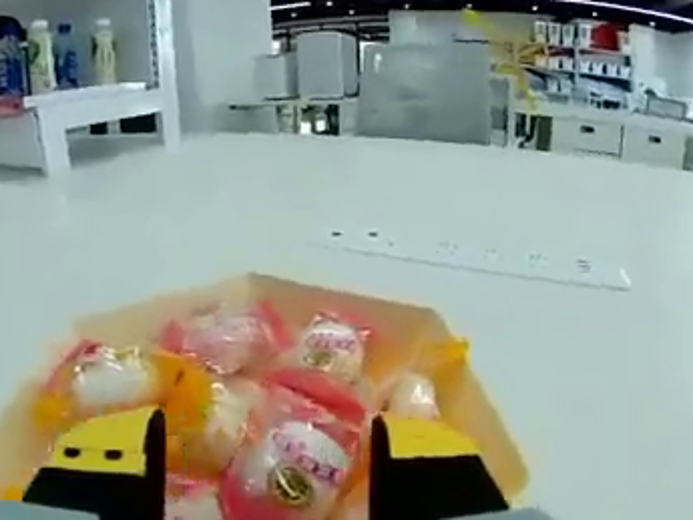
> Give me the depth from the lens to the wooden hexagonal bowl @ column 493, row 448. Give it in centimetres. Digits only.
13.2
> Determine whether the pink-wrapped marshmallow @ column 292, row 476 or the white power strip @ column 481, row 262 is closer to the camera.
pink-wrapped marshmallow
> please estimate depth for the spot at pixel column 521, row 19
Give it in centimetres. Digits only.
528.5
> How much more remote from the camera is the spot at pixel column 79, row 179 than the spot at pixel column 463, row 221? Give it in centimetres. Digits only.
21.1
